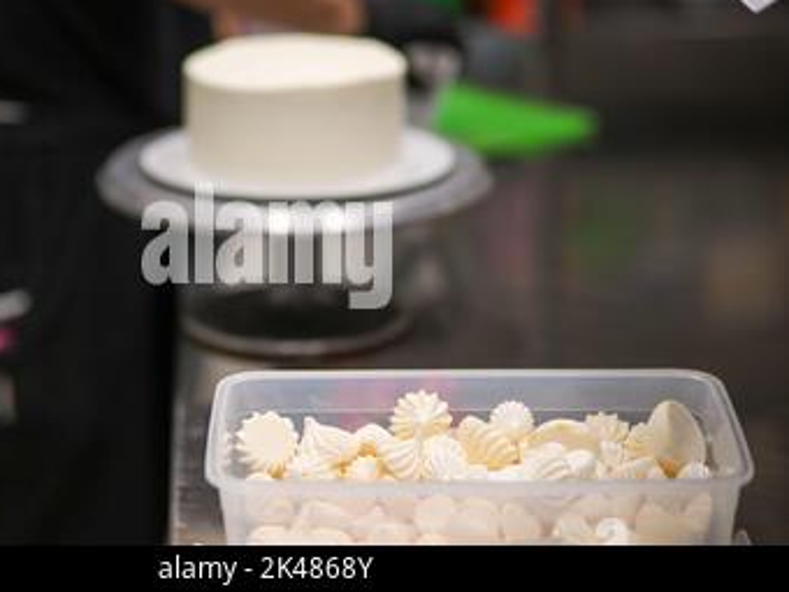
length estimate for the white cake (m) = 0.17
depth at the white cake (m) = 2.19
